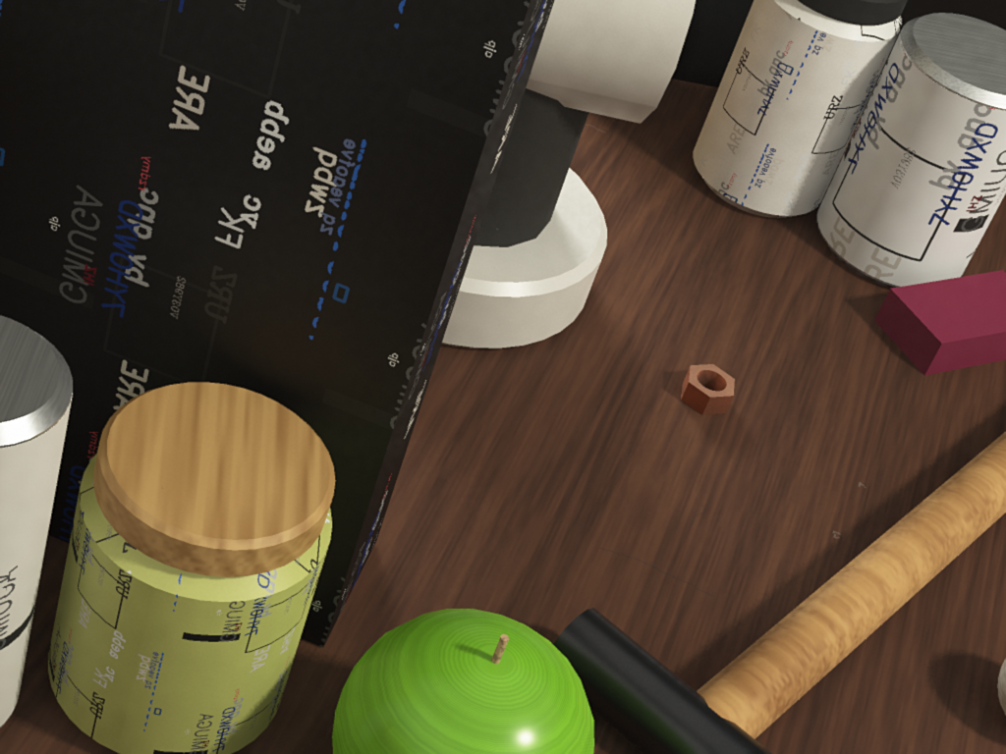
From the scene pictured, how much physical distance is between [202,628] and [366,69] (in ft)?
0.539

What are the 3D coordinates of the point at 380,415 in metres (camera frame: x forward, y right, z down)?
(0.591, -0.037, 0.012)

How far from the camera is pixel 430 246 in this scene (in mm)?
551

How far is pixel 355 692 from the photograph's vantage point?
0.578m

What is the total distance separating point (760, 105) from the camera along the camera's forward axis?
0.893 metres

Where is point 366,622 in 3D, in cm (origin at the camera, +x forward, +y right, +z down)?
(67.0, -4.6, 8.4)

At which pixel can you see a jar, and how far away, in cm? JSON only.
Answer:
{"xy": [190, 570], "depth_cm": 54.7}

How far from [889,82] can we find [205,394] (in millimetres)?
412

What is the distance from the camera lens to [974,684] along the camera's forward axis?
0.728 metres

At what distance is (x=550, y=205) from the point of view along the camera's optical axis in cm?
80.2

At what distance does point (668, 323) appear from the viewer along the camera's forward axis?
0.847 m

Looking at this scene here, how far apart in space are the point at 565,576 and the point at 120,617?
200 mm

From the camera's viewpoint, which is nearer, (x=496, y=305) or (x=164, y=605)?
(x=164, y=605)

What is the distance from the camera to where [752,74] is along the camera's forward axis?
2.926 feet

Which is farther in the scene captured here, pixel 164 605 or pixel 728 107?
pixel 728 107

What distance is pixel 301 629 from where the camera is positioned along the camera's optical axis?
1.956 ft

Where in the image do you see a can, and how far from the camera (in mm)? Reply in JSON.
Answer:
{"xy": [923, 156], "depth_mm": 868}

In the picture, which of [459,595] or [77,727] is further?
[459,595]

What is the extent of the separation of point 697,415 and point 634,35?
167 mm
